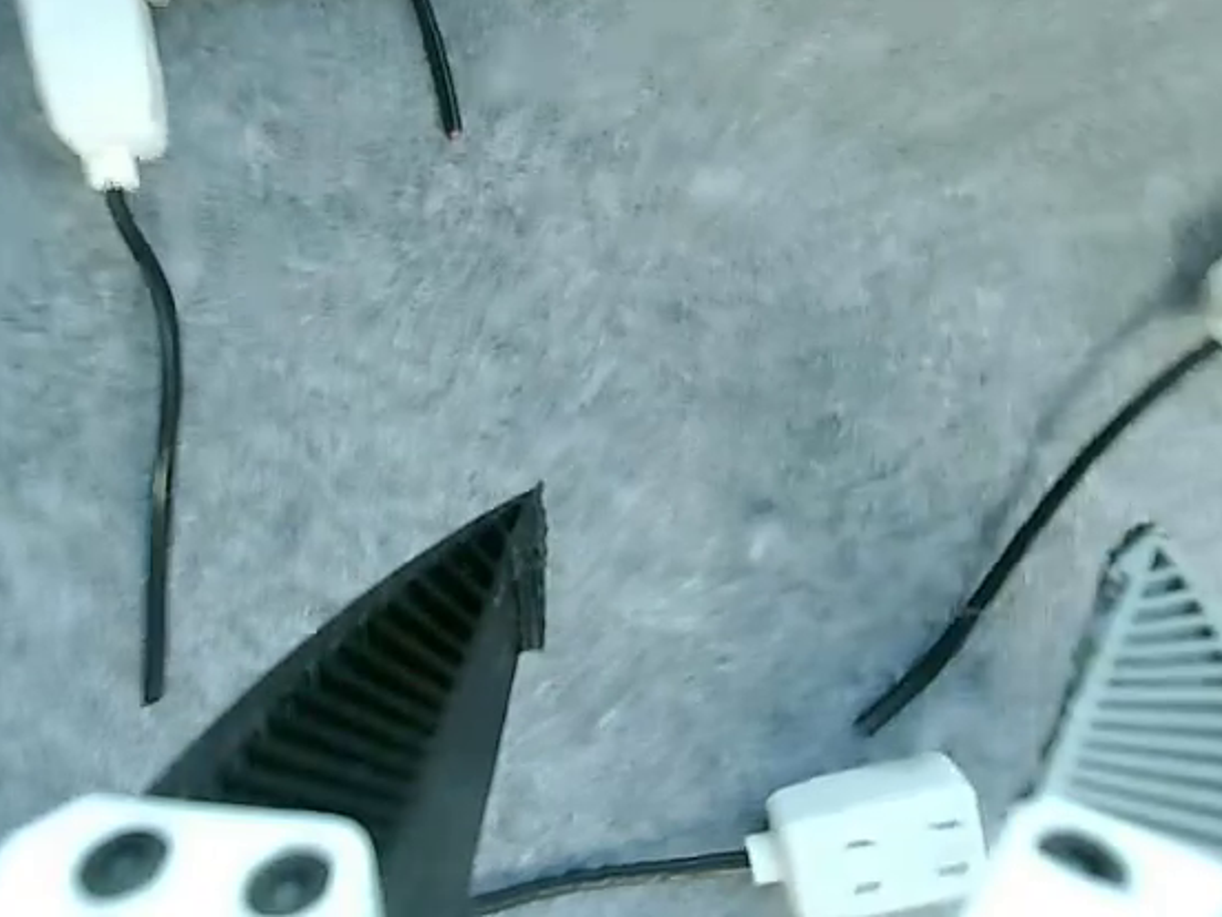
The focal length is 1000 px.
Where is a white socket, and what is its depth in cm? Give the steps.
Location: (877, 827)
Edge pixels: (752, 866), (979, 818)
Size in pixels = sqrt((979 - 752)**2 + (866 - 818)**2) = 232 px
Physical size ~ 5.3 cm
Distance from the camera = focal length * physical size / size in pixels = 1000 * 5.3 / 232 = 22.8 cm
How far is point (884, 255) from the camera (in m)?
0.251
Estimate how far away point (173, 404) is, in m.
0.254
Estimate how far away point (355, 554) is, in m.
0.251
